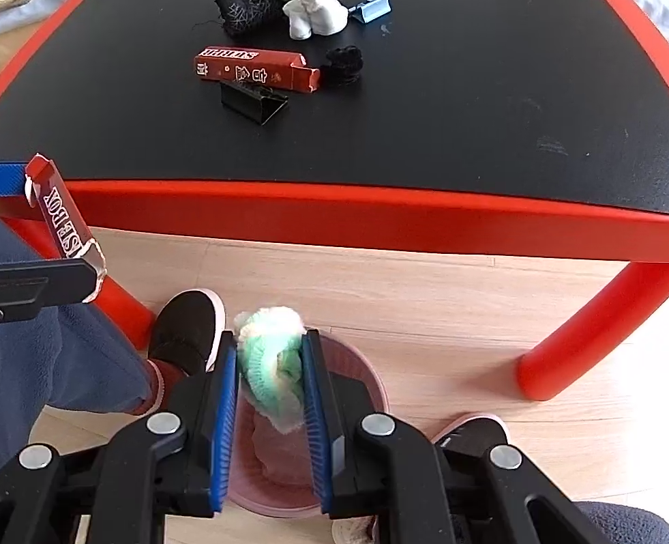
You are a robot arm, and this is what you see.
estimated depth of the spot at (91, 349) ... 0.312 meters
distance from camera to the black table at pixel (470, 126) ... 0.227 meters
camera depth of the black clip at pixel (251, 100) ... 0.232 meters
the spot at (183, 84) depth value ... 0.269 meters
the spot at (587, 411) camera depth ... 0.568 meters
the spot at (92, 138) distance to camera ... 0.252 meters
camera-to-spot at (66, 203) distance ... 0.141 meters
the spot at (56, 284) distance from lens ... 0.115 meters
